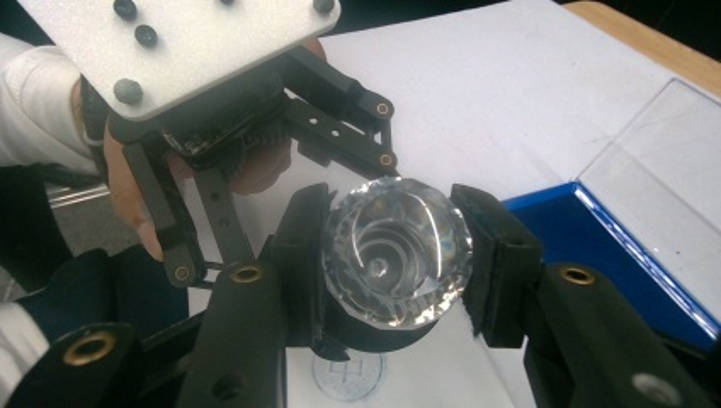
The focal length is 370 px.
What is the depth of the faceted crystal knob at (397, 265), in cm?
8.2
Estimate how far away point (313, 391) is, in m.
0.198
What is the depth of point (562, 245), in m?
0.237
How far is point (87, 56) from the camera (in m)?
0.082
